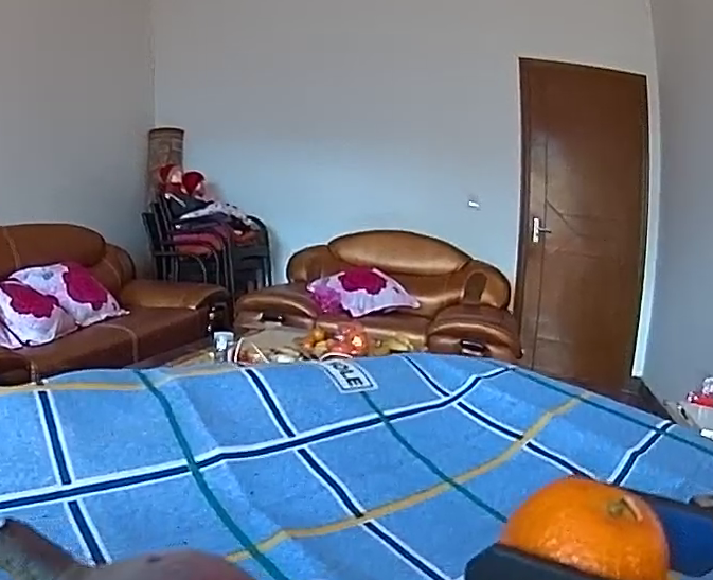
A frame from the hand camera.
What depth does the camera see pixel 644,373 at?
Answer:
4098 mm
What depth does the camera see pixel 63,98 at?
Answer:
3513 mm
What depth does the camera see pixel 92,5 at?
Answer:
3742 mm
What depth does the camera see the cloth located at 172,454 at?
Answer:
366 mm
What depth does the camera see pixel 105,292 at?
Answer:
2983 mm
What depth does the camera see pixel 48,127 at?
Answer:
3401 mm
